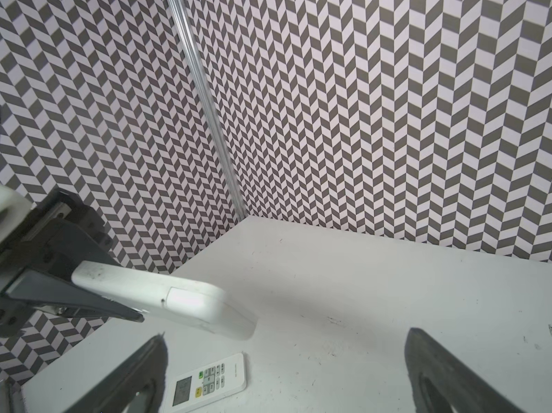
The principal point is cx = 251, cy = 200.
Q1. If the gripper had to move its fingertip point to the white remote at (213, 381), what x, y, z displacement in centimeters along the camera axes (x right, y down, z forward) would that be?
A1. (-10.4, 20.3, 28.3)

